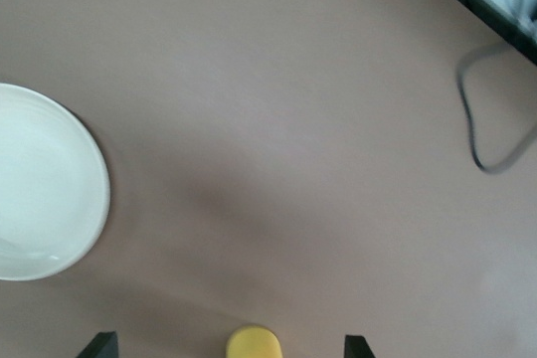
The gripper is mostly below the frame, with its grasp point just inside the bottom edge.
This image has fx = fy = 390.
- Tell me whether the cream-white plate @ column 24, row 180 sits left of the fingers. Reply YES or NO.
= YES
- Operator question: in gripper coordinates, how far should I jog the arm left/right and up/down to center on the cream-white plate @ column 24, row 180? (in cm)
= left 23.4 and up 5.7
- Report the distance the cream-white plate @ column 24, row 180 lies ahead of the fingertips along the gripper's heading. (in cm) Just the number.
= 24.7
